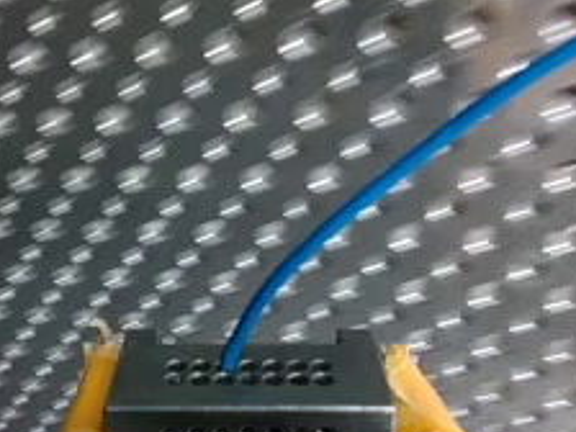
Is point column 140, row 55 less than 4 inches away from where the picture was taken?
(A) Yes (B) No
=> (B)
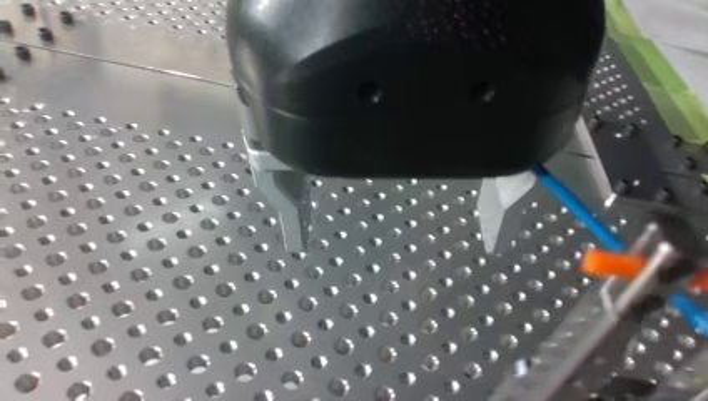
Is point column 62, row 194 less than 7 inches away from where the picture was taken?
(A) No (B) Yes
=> (A)
